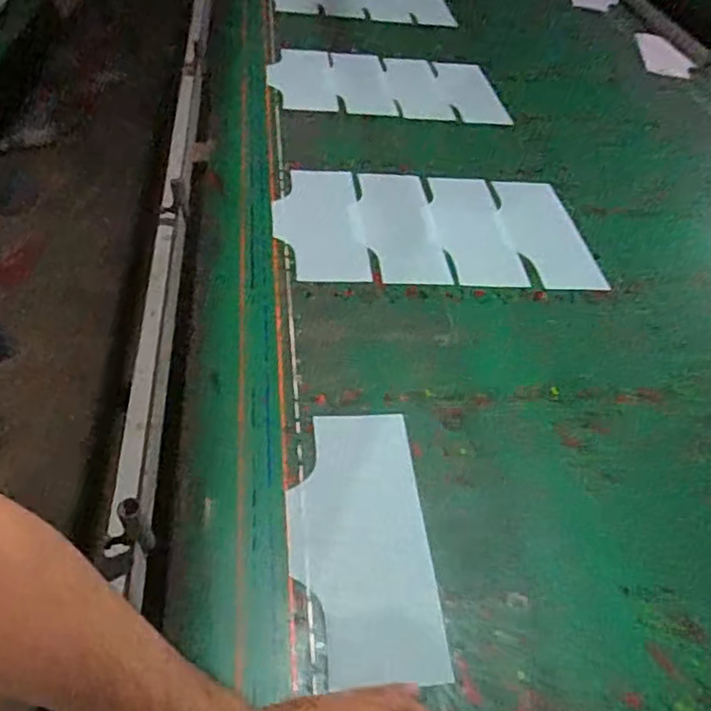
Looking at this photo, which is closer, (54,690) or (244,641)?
(54,690)

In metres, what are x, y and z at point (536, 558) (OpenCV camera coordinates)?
(0.179, 0.201, 0.647)

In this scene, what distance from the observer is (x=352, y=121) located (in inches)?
50.84

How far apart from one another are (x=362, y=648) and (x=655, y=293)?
686 mm

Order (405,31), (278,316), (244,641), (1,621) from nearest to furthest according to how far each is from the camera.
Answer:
(1,621), (244,641), (278,316), (405,31)

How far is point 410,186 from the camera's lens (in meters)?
1.10

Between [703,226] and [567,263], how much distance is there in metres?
0.31

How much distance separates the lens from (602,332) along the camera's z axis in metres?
0.88

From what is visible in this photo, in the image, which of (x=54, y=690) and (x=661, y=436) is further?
(x=661, y=436)

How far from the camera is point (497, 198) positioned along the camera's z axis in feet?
3.58

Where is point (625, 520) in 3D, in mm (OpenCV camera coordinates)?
(283, 173, 683)

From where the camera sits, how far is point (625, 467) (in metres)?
0.72

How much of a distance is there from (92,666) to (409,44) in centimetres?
176.4

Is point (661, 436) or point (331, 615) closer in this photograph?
point (331, 615)

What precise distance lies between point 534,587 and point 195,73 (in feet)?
4.00

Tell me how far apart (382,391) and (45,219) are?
144.8cm

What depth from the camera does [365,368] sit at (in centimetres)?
79.6

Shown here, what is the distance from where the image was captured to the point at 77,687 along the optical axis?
399 mm

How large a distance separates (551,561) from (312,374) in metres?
0.34

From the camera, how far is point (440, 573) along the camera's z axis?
622 millimetres

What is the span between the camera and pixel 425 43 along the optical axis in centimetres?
176.4

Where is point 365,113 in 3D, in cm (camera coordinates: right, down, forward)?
(2.0, -48.3, 129.6)

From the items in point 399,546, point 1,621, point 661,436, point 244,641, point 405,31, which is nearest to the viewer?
point 1,621
